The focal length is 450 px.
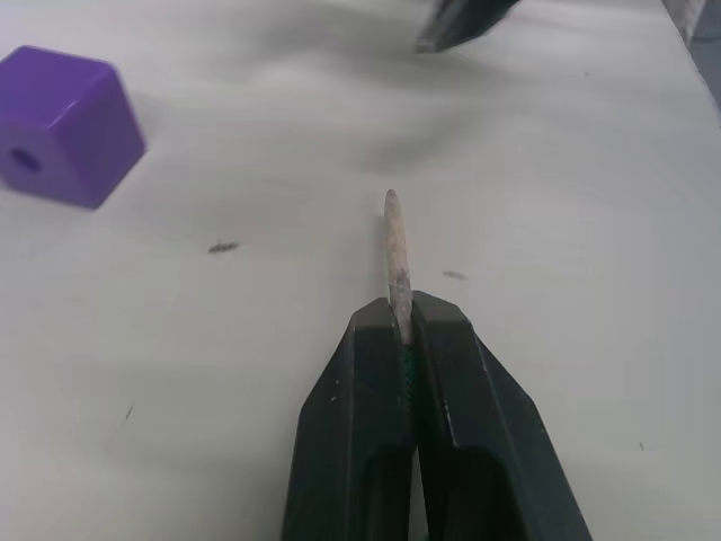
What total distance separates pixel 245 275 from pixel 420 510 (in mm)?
71

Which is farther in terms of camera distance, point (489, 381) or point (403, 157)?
point (403, 157)

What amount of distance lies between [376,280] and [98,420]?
0.236 ft

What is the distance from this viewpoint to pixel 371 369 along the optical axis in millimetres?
67

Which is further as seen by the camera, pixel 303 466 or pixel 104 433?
pixel 104 433

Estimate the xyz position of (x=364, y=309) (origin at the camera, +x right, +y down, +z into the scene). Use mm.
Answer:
(1, 8, 85)

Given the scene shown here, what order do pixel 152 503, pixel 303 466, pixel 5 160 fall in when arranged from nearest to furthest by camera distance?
pixel 303 466 < pixel 152 503 < pixel 5 160

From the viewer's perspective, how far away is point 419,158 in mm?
147

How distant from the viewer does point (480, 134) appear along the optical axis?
159mm

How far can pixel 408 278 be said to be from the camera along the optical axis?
10.6 centimetres

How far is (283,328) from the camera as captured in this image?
109mm

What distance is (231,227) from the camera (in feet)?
0.425

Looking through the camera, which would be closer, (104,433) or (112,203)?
(104,433)

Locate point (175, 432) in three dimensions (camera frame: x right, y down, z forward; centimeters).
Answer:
(-4.0, 3.5, 9.5)

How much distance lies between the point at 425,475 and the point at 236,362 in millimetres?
52

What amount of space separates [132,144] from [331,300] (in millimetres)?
85

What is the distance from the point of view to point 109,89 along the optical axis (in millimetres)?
124

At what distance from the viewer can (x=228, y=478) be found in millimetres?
89

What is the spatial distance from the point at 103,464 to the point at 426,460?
0.068 metres

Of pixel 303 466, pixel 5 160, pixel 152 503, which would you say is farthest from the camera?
pixel 5 160

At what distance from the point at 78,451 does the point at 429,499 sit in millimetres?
74

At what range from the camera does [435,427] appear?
0.207ft

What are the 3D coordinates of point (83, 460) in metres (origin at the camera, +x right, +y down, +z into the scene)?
(-0.058, 0.040, 0.092)
